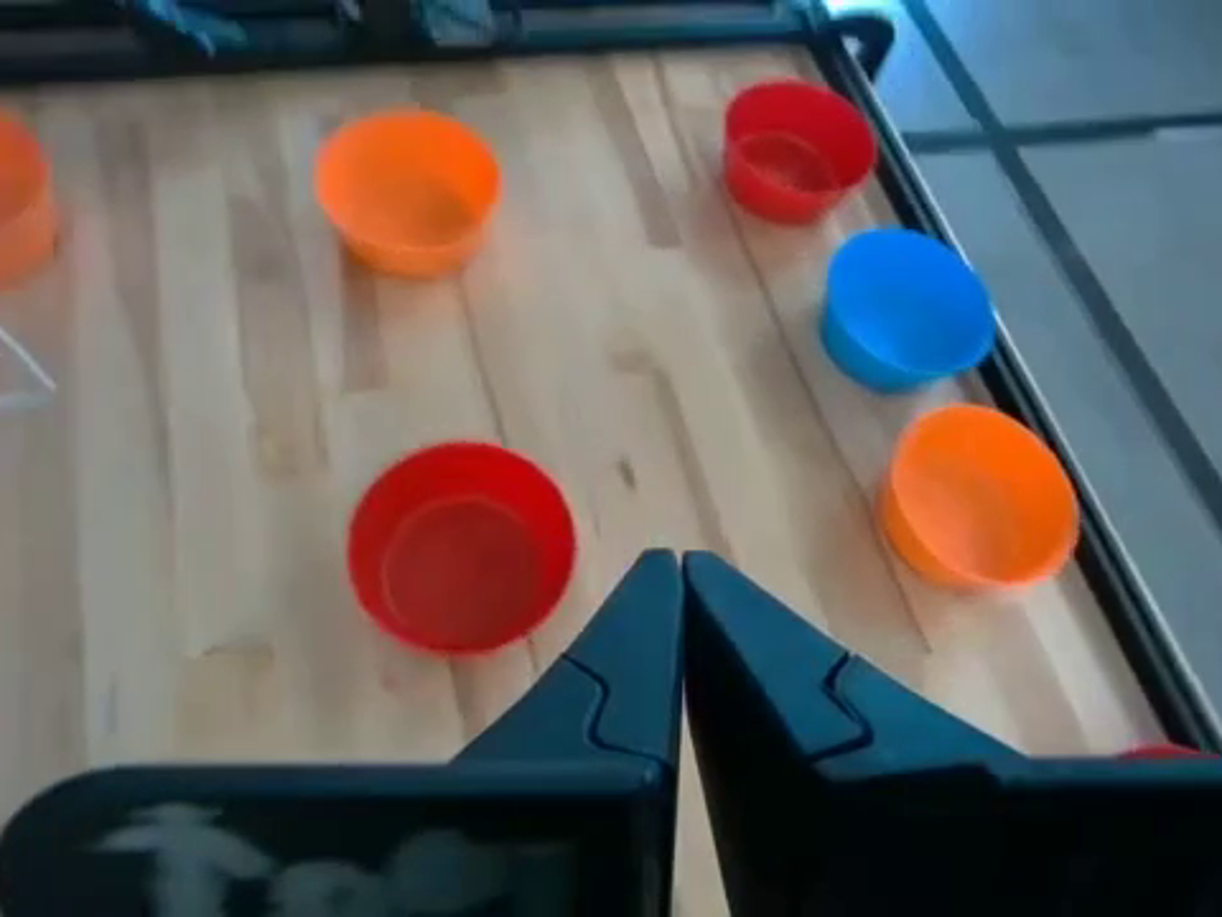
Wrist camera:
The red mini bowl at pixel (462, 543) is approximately 11.8 centimeters in width.
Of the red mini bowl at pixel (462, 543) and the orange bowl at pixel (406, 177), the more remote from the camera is the orange bowl.
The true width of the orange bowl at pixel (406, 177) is 11.6 centimeters.
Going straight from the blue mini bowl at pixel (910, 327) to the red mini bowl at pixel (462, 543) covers 35.2 centimeters.
